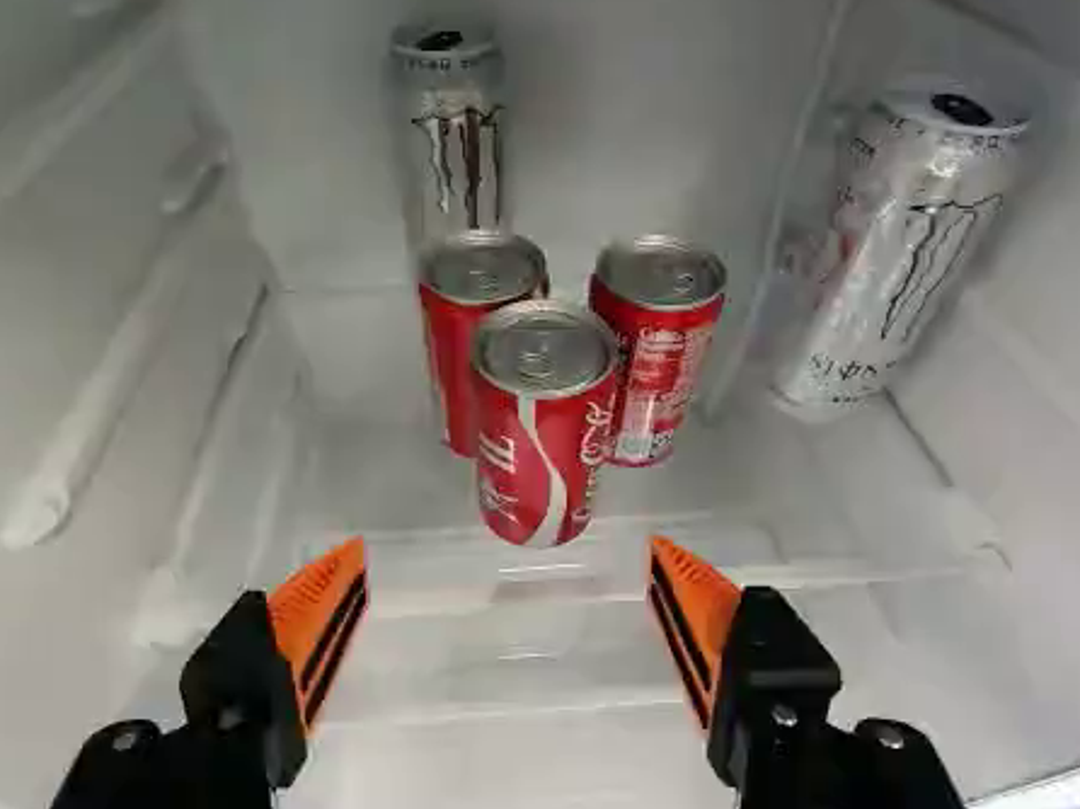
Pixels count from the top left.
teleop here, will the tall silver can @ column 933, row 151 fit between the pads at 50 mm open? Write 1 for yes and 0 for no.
0
